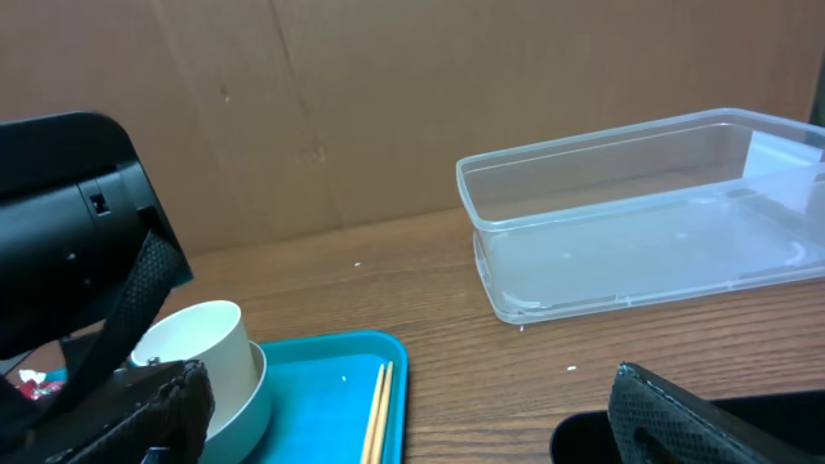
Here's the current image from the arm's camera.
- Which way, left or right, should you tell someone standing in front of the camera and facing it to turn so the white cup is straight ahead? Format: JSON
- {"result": "right"}
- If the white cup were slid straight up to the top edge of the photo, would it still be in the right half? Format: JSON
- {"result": "no"}
